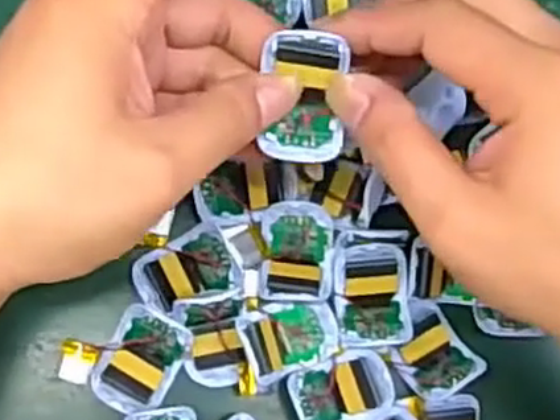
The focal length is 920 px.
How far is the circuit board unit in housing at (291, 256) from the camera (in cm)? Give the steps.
Opposite edges: (296, 203), (296, 296)
Actual size ≈ 3.9 cm
Size in pixels = 296 − 203 = 93 px
Distance = focal length × actual size ÷ size in pixels = 920 × 3.9 ÷ 93 = 38.6 cm
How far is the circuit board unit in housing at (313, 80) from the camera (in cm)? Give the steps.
Opposite edges: (307, 29), (299, 164)
Actual size ≈ 4.6 cm
Size in pixels = √((307 − 299)² + (164 − 29)²) = 135 px
Distance = focal length × actual size ÷ size in pixels = 920 × 4.6 ÷ 135 = 31.3 cm
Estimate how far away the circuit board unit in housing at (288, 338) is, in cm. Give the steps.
Opposite edges: (247, 352), (335, 317)
Actual size ≈ 3.9 cm
Size in pixels = √((335 − 247)² + (352 − 317)²) = 95 px
Distance = focal length × actual size ÷ size in pixels = 920 × 3.9 ÷ 95 = 37.8 cm
